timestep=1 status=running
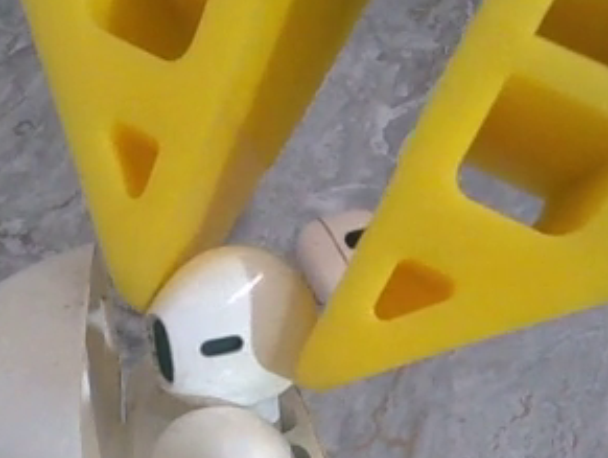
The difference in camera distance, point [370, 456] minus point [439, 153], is 10.0 inches.
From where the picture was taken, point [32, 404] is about 2.5 inches away.
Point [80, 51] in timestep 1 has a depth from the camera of 2.8 inches.
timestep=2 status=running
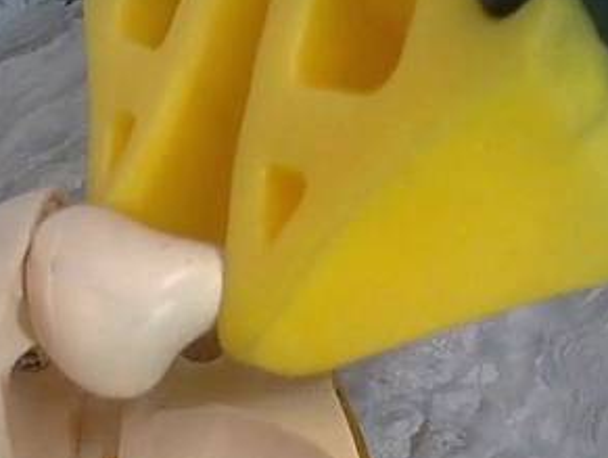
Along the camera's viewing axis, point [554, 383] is 14.3 inches out.
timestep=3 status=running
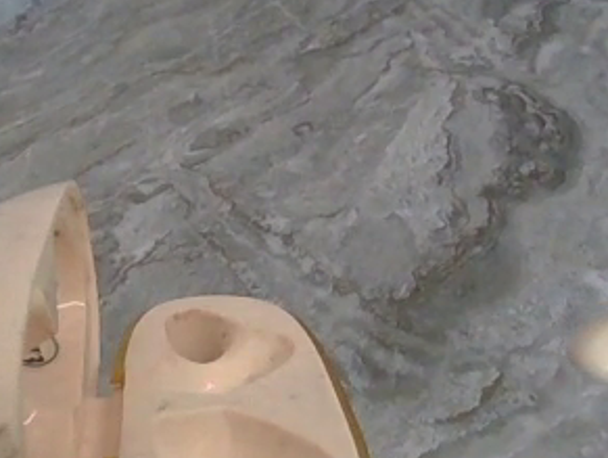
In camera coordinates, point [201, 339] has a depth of 3.2 inches.
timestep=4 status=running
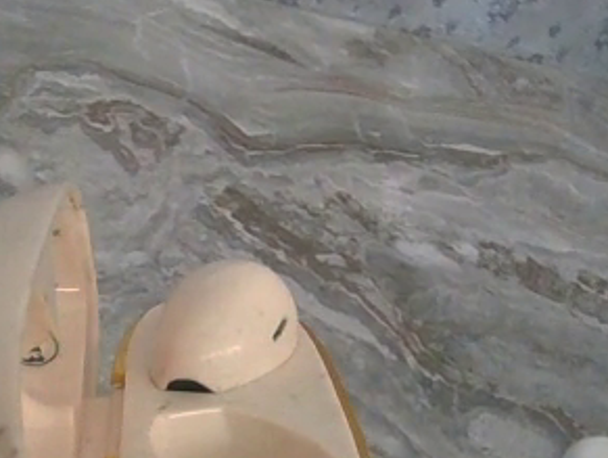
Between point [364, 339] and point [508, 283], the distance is 4.6 inches.
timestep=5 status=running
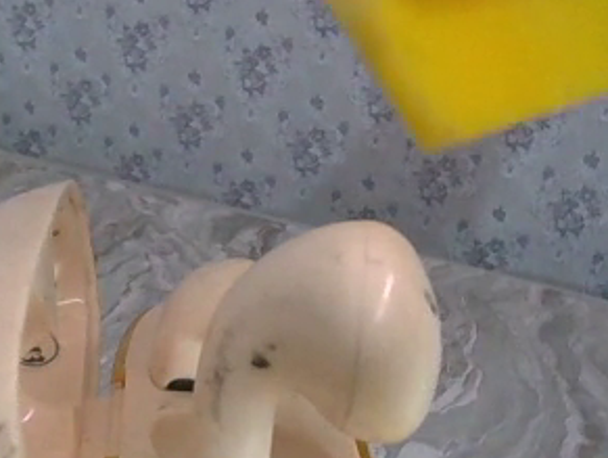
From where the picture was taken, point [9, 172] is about 27.6 inches away.
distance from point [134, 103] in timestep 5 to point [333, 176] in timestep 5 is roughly 7.8 inches
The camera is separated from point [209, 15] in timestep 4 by 19.2 inches.
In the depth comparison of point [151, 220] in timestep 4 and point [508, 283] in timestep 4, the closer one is point [151, 220] in timestep 4.
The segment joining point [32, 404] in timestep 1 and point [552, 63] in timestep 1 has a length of 1.9 inches.
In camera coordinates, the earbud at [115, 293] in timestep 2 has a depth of 2.2 inches.
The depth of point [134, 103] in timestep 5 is 29.8 inches.
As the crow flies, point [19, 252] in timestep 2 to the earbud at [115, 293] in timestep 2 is 0.4 inches.
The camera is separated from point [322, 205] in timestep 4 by 16.9 inches.
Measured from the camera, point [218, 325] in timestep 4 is 2.9 inches away.
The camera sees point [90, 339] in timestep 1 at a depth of 2.7 inches.
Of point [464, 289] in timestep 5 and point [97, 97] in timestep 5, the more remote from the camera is point [97, 97] in timestep 5.
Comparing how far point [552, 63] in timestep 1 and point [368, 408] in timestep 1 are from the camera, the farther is point [368, 408] in timestep 1.
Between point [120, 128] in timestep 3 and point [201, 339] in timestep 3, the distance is 17.5 inches.
